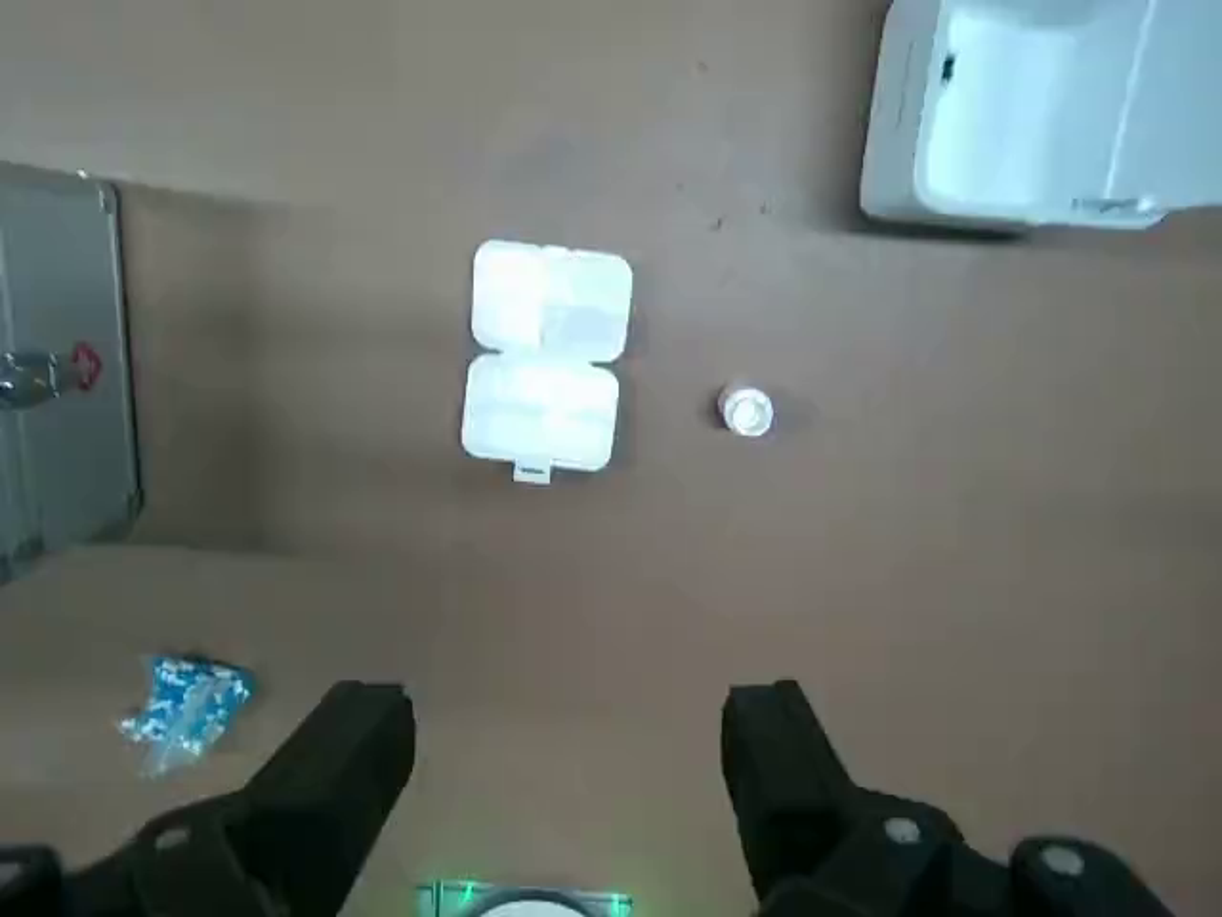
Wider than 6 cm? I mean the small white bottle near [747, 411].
no
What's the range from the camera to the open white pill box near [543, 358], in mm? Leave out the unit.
531
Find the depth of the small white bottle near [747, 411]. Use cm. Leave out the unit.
50.6
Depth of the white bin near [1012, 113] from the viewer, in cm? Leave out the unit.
49.7
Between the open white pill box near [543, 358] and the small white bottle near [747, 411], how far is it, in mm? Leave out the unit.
150
